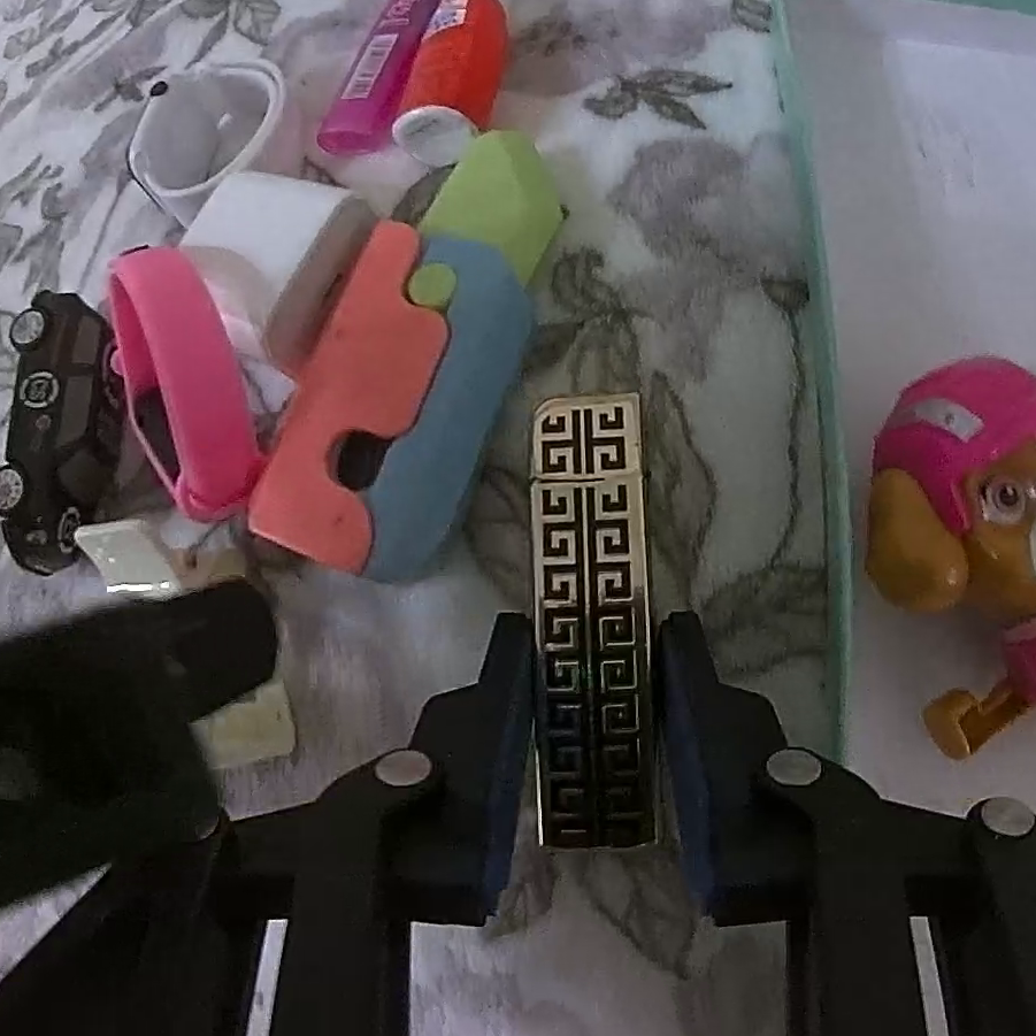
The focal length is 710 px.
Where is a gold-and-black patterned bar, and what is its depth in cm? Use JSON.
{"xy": [591, 514], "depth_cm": 12.3}
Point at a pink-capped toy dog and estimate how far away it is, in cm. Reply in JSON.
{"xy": [1026, 560], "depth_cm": 9.0}
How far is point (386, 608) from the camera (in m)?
0.140
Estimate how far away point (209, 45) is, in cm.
21.4
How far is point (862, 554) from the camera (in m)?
0.122
